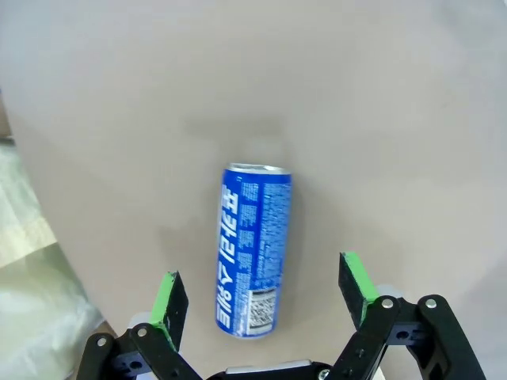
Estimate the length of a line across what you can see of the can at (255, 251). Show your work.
True size ≈ 4.8 cm
Endpoints: (218, 249), (284, 254)
Size in the image = √((284 - 218)² + (254 - 249)²) = 66 px
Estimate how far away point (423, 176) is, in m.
0.226
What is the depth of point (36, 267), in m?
0.261
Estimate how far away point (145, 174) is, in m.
0.243
